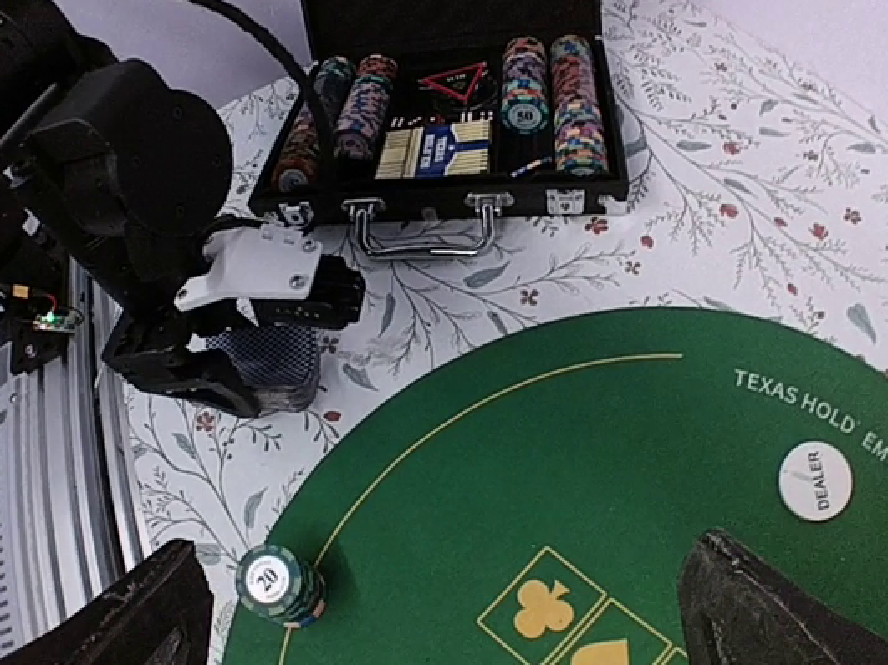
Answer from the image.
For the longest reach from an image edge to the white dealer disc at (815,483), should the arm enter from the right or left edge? Left
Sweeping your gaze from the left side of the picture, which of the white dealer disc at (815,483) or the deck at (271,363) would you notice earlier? The deck
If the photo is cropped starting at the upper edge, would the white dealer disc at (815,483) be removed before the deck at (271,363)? No
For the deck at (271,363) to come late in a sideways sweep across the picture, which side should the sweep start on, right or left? Right
